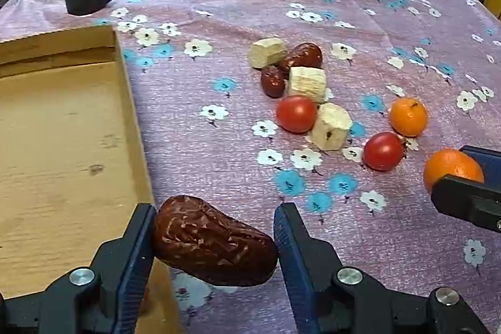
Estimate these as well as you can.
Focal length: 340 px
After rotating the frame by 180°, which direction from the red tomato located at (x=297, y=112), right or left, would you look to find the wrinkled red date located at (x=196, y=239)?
right
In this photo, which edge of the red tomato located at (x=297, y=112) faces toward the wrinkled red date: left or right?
left
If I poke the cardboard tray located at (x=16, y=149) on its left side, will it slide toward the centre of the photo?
yes
